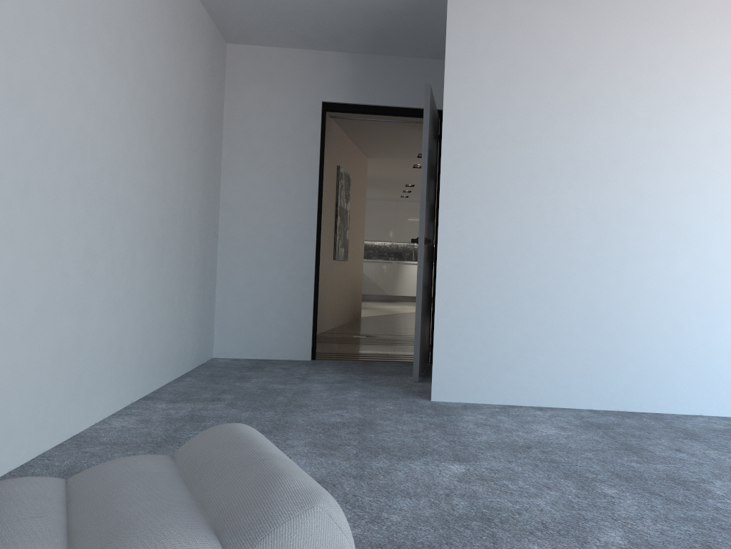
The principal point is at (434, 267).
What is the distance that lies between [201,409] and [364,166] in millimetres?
6817

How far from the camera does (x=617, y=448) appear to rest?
2796mm

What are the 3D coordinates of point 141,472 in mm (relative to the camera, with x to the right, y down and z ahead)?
(-543, 378, 1163)

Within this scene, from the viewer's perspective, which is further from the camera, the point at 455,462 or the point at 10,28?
the point at 455,462

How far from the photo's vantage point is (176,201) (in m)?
3.89

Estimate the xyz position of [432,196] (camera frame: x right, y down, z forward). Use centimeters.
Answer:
(-2, -55, 479)

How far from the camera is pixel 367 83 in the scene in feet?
16.8

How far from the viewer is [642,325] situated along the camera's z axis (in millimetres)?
3602

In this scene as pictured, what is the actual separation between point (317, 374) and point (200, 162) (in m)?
1.69

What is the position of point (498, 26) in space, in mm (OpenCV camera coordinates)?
(375, -1406, 3662)

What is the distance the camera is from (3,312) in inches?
82.4

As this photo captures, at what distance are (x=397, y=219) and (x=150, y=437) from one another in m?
13.3

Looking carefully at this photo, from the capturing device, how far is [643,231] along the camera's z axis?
11.8 ft

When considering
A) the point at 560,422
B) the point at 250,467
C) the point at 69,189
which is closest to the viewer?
the point at 250,467

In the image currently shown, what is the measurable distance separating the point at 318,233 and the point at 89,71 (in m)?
2.56

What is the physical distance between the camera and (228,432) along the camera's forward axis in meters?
1.29

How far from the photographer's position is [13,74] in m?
2.09

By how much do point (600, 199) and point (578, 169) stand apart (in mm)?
213

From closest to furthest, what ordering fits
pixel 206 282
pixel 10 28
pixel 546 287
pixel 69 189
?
pixel 10 28, pixel 69 189, pixel 546 287, pixel 206 282

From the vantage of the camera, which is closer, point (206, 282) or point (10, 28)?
point (10, 28)

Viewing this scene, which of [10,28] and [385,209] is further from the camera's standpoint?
[385,209]

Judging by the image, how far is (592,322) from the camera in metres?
3.62

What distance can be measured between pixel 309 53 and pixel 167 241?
2134 mm
